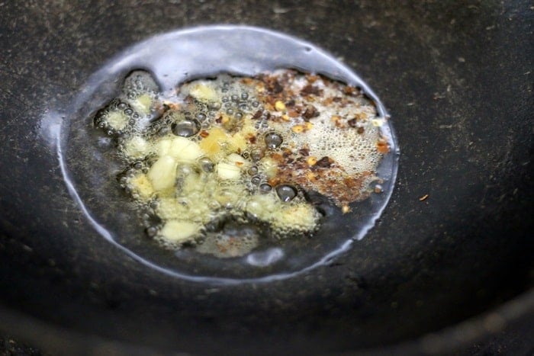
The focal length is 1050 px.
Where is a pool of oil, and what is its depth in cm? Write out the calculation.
Pixel: (168, 74)
Opposite edges: (68, 115), (386, 202)
Size in pixels = sqrt((386 - 68)^2 + (202 - 115)^2) = 330 px
Real size: about 10.0 cm
Depth = focal length * real size / size in pixels = 1050 * 10.0 / 330 = 31.8 cm
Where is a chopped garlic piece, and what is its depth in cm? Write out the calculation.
Pixel: (178, 230)
Opposite edges: (159, 232), (199, 228)
Size in pixels = sqrt((199 - 159)^2 + (232 - 228)^2) = 40 px
Real size: about 1.2 cm
Depth = focal length * real size / size in pixels = 1050 * 1.2 / 40 = 31.5 cm
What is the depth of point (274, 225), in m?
0.308
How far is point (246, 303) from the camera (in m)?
0.300
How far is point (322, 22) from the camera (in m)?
0.354
